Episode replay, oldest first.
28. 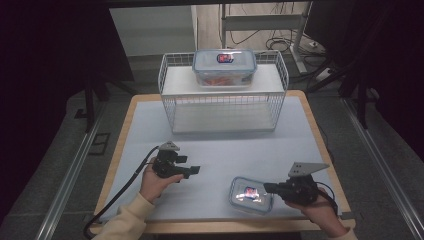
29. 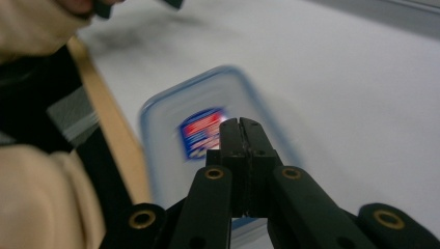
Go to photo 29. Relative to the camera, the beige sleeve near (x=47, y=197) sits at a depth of 27.9cm.
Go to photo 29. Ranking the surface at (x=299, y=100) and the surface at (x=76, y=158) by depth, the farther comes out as the surface at (x=76, y=158).
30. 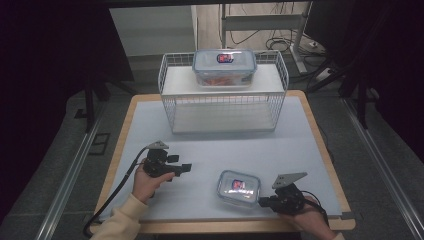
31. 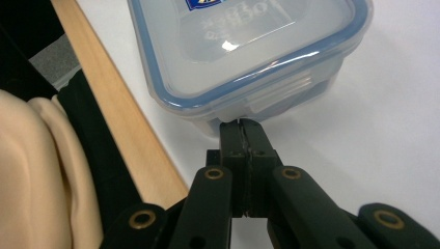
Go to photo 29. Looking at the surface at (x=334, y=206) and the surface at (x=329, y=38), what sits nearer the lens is the surface at (x=334, y=206).
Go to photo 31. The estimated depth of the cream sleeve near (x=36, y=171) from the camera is 21.6cm.
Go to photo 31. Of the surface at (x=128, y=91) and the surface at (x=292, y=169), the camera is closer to the surface at (x=292, y=169).
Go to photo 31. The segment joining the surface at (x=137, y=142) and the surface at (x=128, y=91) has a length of 4.6cm.
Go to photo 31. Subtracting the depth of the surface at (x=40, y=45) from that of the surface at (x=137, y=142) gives -88.8cm.
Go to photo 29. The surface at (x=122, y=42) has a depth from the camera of 36.2cm.
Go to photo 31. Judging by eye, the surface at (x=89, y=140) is 26.1cm from the camera.
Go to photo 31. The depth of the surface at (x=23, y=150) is 23.1cm.
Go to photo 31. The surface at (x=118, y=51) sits 19.1cm from the camera.
